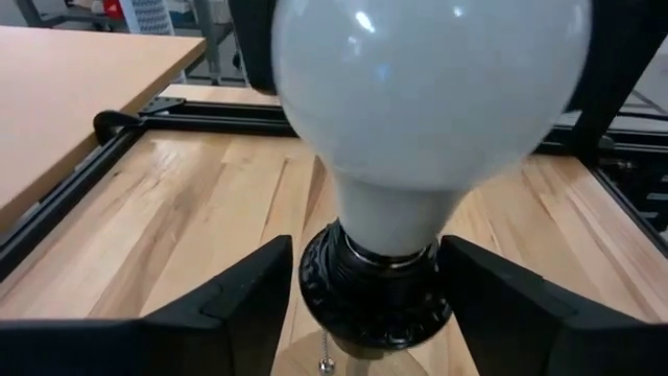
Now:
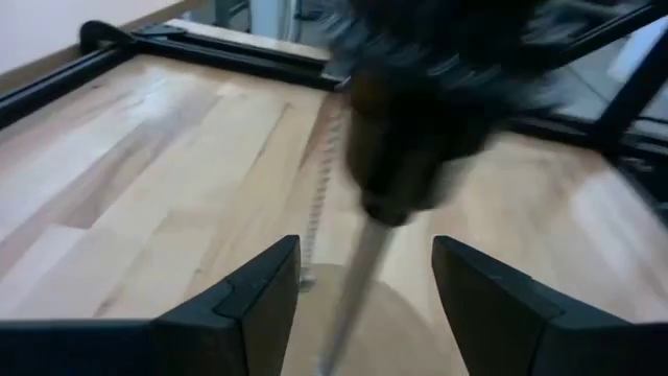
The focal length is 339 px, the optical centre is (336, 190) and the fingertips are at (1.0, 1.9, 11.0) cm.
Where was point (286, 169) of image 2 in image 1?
[292, 231]
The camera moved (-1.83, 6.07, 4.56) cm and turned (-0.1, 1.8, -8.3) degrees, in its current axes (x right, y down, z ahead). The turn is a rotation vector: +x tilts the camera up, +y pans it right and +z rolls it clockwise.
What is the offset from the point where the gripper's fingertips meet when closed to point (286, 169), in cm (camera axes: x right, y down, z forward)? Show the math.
Match in image 1: (292, 231)
Lens distortion: small
Corrected for the turn = (292, 231) rotated by (0.1, -1.8, 8.3) degrees = (276, 223)
Disparity in y = 223 - 169 = 54 px
Pixels from centre = 223 - 190 = 33 px
Depth = (focal length × move down - pixels from centre × move ahead) / disparity = (339 × 6.07 - 33 × 4.56) / 54 = (2057.73 - 150.48) / 54 = 1907.25 / 54 = 35.3 cm
Right of the camera = (x - centre x) × depth / focal length = (286 - 336) × 35.3 / 339 = -5.2 cm
Down from the camera = (y - centre y) × depth / focal length = (169 - 190) × 35.3 / 339 = -2.2 cm
Offset = (right, down, depth) - fingertips = (-5.2, -2.2, 35.3) - (1.0, 1.9, 11.0) = (-6.2, -4.1, 24.3) cm
Between the fingers? no
